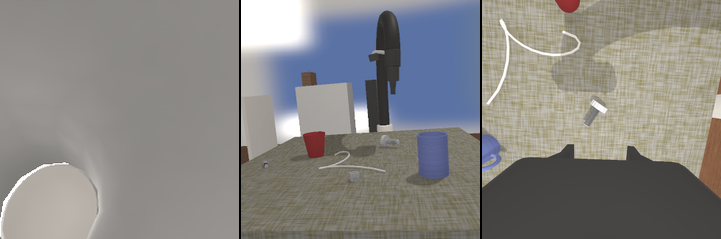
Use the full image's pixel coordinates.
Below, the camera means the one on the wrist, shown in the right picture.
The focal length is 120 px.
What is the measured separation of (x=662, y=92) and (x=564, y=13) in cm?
33.5

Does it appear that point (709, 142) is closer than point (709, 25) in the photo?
No

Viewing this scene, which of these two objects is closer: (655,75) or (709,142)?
(655,75)

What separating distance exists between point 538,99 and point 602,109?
18.7cm

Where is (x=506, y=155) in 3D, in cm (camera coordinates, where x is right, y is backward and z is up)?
(-28.9, -35.3, -10.8)

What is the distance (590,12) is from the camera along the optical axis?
297 millimetres

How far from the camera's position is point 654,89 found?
1.095 feet

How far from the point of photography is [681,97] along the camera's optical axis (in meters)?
0.34

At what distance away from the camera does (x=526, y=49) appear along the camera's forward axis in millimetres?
306

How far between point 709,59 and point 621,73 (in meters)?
0.25

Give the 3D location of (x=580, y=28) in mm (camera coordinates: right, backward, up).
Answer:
(-53, -302, 236)

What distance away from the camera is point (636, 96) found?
0.34 metres

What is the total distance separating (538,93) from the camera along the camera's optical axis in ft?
1.07

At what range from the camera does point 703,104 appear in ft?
1.13

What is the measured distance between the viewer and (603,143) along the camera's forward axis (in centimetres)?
35.6

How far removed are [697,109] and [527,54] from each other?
0.50m

